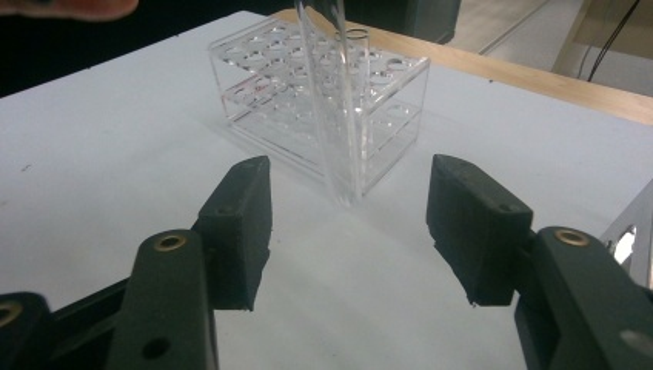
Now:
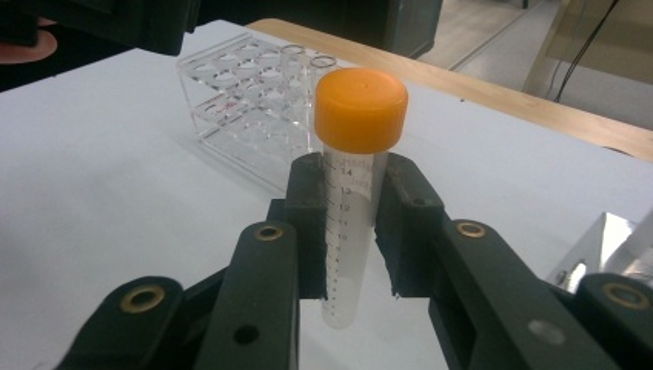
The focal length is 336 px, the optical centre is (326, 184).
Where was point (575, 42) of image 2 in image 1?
[606, 26]
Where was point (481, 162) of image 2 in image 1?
[513, 141]
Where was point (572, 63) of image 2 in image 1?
[602, 48]
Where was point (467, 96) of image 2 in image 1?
[496, 77]
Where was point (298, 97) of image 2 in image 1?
[328, 75]
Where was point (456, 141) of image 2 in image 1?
[486, 120]
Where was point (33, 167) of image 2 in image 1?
[74, 151]
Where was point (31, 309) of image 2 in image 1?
[80, 279]
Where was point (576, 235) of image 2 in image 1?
[617, 211]
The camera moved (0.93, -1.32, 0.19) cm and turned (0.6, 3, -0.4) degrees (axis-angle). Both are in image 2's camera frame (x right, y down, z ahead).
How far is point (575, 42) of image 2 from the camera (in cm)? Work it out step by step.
In image 1: (606, 26)
Lens distortion: small
With the camera's turn undone = (606, 26) rotated by (-0.6, -3, 0.4) degrees = (577, 38)
Shift in y = 38 − 42 = -4 px, too small to triangulate
Depth ≈ 117.3 cm
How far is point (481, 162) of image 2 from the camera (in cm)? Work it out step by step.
In image 1: (513, 141)
Lens distortion: small
With the camera's turn undone = (513, 141) rotated by (-0.6, -3, 0.4) degrees = (491, 147)
Shift in y = 147 − 162 = -15 px
Pixels from centre = 147 − 184 = -37 px
Depth = (focal length × move down − pixels from centre × move ahead) ÷ shift = (336 × (-1.32) − (-37) × 0.19) ÷ (-15) = (-443.52 − (-7.03)) ÷ (-15) = -436.49 ÷ (-15) = 29.1 cm
